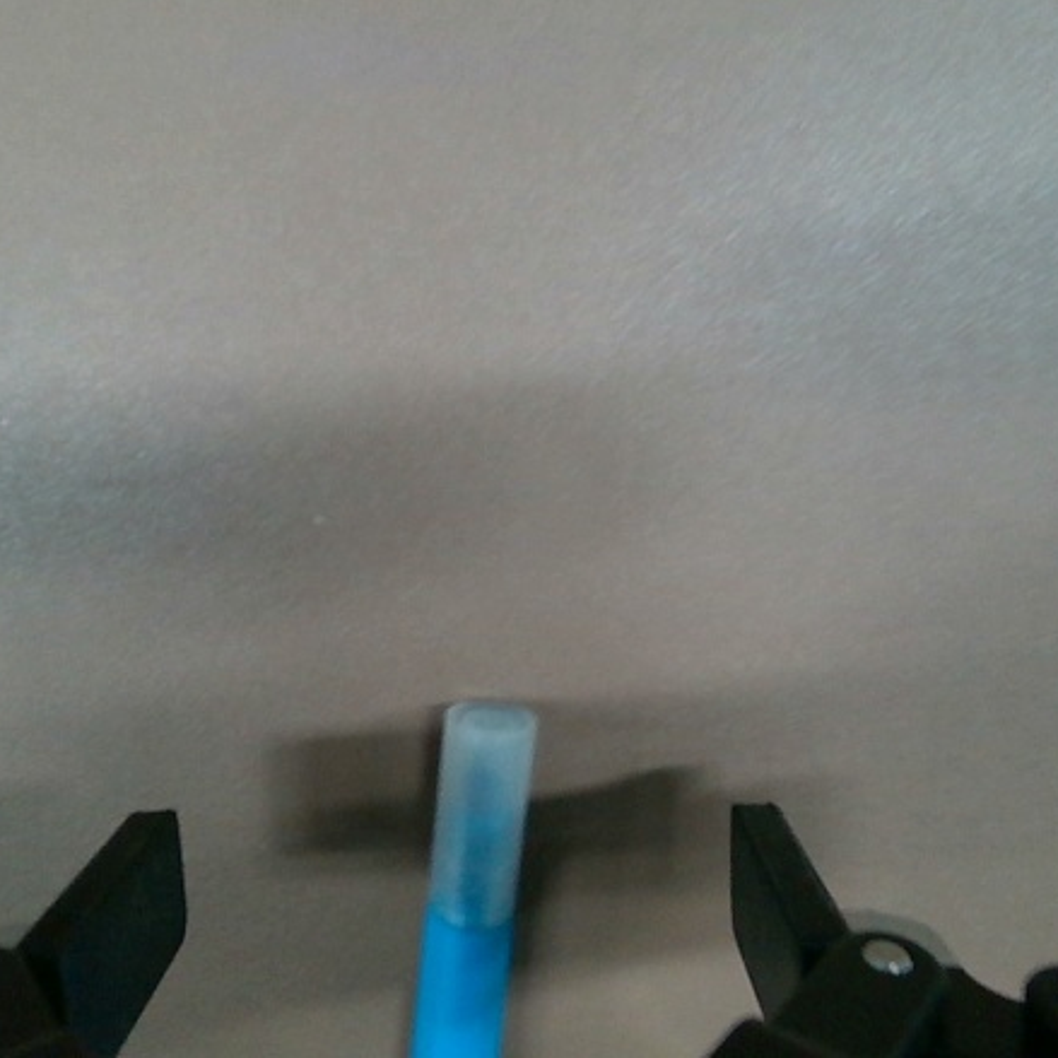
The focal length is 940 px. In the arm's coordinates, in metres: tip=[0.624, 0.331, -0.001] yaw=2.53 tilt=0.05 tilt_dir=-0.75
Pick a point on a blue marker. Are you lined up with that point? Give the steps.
Blue marker: pixel (490, 738)
Going straight down, the gripper lands at: (457, 822)
Gap right in the picture ≈ 0.006 m
Gap up in the picture ≈ 0.016 m
Picture right, in the arm's axes = (cos(yaw), sin(yaw)) = (cos(2.53), sin(2.53)) = (-0.819, 0.574)
Picture up, in the arm's axes = (-sin(yaw), cos(yaw)) = (-0.574, -0.819)
Move = gap right · picture right + gap up · picture up = 0.006 · (-0.819, 0.574) + 0.016 · (-0.574, -0.819) = (-0.014, -0.010) m
Goal = tip + move = (0.624, 0.331) + (-0.014, -0.010) = (0.610, 0.321) m
Length of the move = √((-0.014)² + (-0.010)²) = 0.017 m
Lined up (within 0.02 m)? 0.017 < 0.02, so yes
